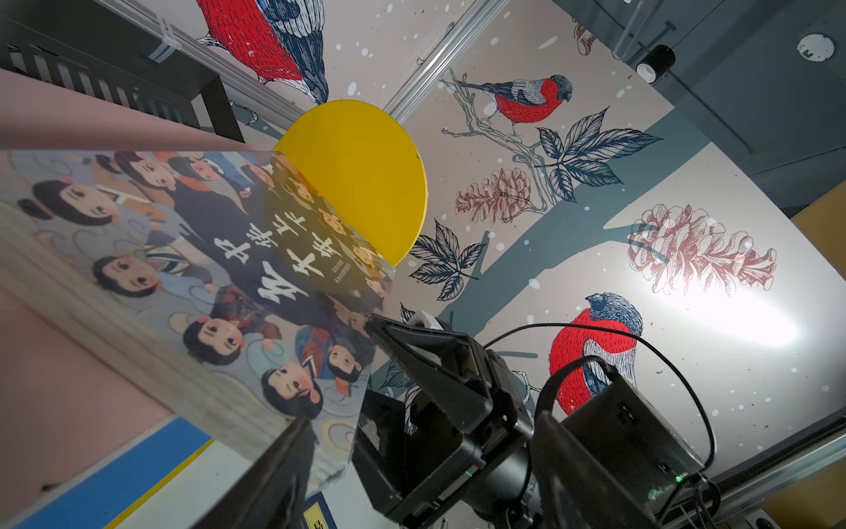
wrist camera vertical offset from the gripper axis to the cartoon-cover book at pixel column 207, row 239
(in inches) 1.0 inches up
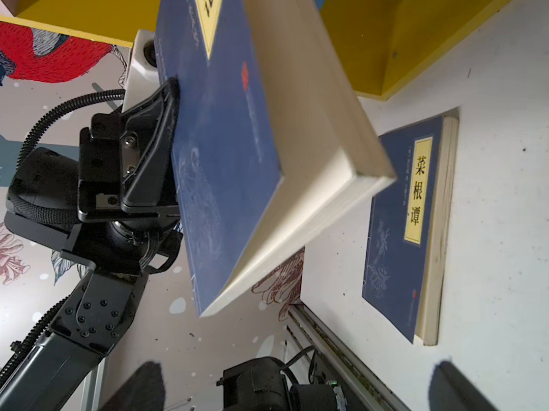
wrist camera vertical offset from the gripper axis to the navy book at pixel column 225, row 154
(in inches) 1.6 inches up
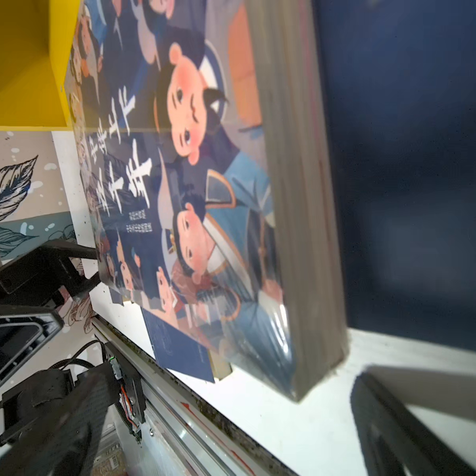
wrist camera vertical offset from the gripper axis to the colourful cartoon-cover book at pixel column 162, row 91
(in inches) 3.4 inches up
